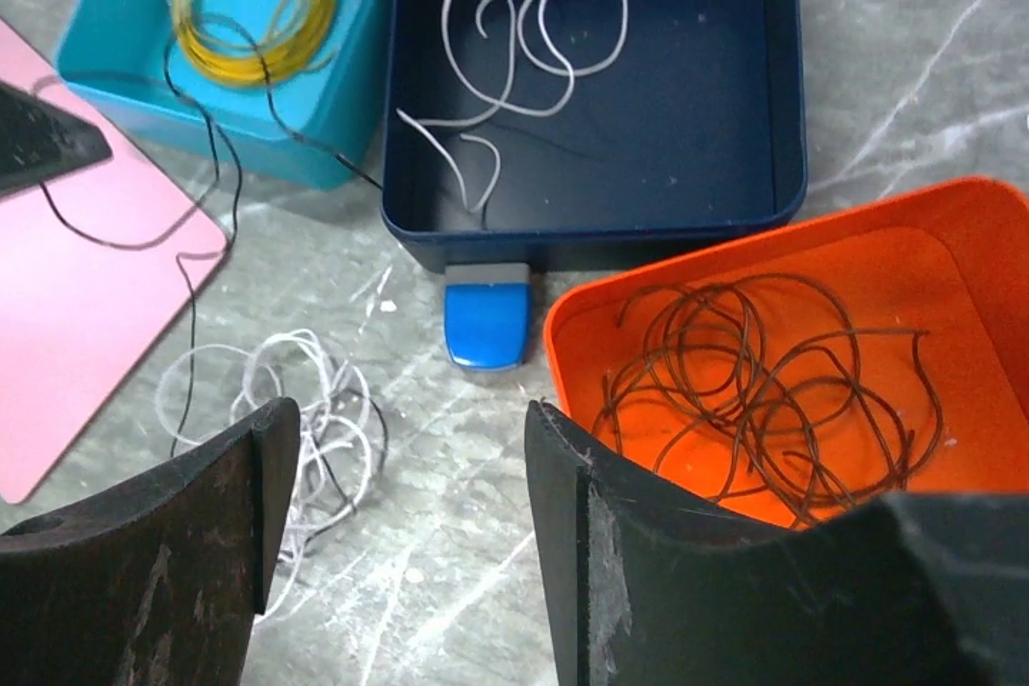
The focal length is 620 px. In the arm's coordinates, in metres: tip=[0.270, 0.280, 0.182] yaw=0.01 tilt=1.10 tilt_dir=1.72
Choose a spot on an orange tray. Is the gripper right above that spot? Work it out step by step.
Orange tray: pixel (916, 256)
Spot straight below the gripper: (511, 447)
Gap right in the image ≈ 0.188 m
Gap up in the image ≈ 0.083 m
Image right, in the arm's axes = (cos(yaw), sin(yaw)) = (cos(0.01), sin(0.01)) = (1.000, 0.010)
Image up, in the arm's axes = (-sin(yaw), cos(yaw)) = (-0.010, 1.000)
Move = gap right × image right + gap up × image up = 0.188 × (1.000, 0.010) + 0.083 × (-0.010, 1.000) = (0.187, 0.085) m
Goal = tip + move = (0.270, 0.280) + (0.187, 0.085) = (0.457, 0.365) m
Length of the move = √(0.187² + 0.085²) = 0.205 m
Lined up (within 0.02 m)? 0.205 ≥ 0.02, so no
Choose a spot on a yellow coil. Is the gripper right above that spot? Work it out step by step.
Yellow coil: pixel (227, 63)
Spot straight below the gripper: (511, 447)
Gap right in the image ≈ -0.169 m
Gap up in the image ≈ 0.235 m
Image right, in the arm's axes = (cos(yaw), sin(yaw)) = (cos(0.01), sin(0.01)) = (1.000, 0.010)
Image up, in the arm's axes = (-sin(yaw), cos(yaw)) = (-0.010, 1.000)
Move = gap right × image right + gap up × image up = -0.169 × (1.000, 0.010) + 0.235 × (-0.010, 1.000) = (-0.171, 0.233) m
Goal = tip + move = (0.270, 0.280) + (-0.171, 0.233) = (0.099, 0.513) m
Length of the move = √((-0.171)² + 0.233²) = 0.289 m
Lined up (within 0.02 m)? 0.289 ≥ 0.02, so no
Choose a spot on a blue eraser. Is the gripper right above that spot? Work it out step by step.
Blue eraser: pixel (488, 293)
Spot straight below the gripper: (511, 447)
Gap right in the image ≈ -0.007 m
Gap up in the image ≈ 0.074 m
Image right, in the arm's axes = (cos(yaw), sin(yaw)) = (cos(0.01), sin(0.01)) = (1.000, 0.010)
Image up, in the arm's axes = (-sin(yaw), cos(yaw)) = (-0.010, 1.000)
Move = gap right × image right + gap up × image up = -0.007 × (1.000, 0.010) + 0.074 × (-0.010, 1.000) = (-0.008, 0.074) m
Goal = tip + move = (0.270, 0.280) + (-0.008, 0.074) = (0.262, 0.354) m
Length of the move = √((-0.008)² + 0.074²) = 0.074 m
Lined up (within 0.02 m)? 0.074 ≥ 0.02, so no
